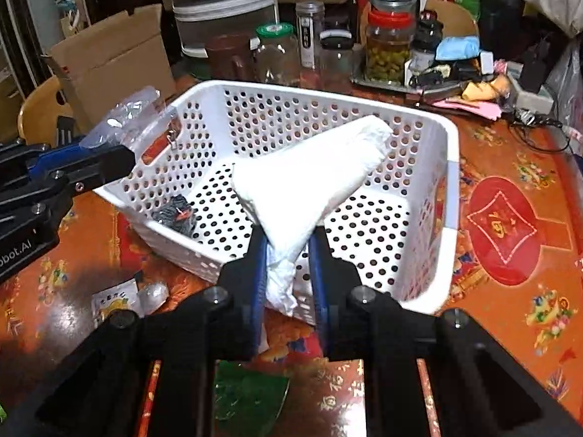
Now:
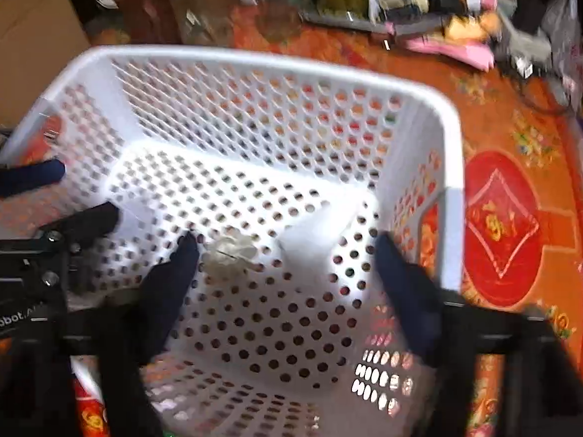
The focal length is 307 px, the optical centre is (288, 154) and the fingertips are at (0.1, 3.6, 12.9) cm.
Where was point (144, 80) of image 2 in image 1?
[246, 107]
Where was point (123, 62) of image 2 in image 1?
[234, 92]
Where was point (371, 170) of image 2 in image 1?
[404, 178]
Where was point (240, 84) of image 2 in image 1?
[320, 113]
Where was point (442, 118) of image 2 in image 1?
[447, 130]
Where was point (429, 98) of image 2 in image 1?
[440, 120]
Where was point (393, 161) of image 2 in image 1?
[418, 169]
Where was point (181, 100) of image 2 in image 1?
[273, 125]
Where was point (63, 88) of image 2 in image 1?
[186, 101]
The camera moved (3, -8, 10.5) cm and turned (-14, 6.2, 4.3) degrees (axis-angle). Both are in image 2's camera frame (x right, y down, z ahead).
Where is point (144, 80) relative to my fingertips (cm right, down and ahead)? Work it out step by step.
In image 1: (246, 107)
Lens distortion: too large to triangulate
Depth by eye ≈ 25.4 cm
Right of the camera ≈ -13.2 cm
Down from the camera ≈ -6.8 cm
Offset = (right, down, depth) - fingertips = (-13.2, -6.8, 25.4) - (0.1, 3.6, 12.9) = (-13.3, -10.4, 12.5) cm
Between the fingers? no
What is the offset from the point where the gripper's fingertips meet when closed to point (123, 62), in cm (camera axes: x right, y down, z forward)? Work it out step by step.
In image 1: (234, 92)
Lens distortion: too large to triangulate
Depth by eye ≈ 24.2 cm
Right of the camera ≈ -15.1 cm
Down from the camera ≈ -8.4 cm
Offset = (right, down, depth) - fingertips = (-15.1, -8.4, 24.2) - (0.1, 3.6, 12.9) = (-15.2, -12.0, 11.3) cm
Between the fingers? no
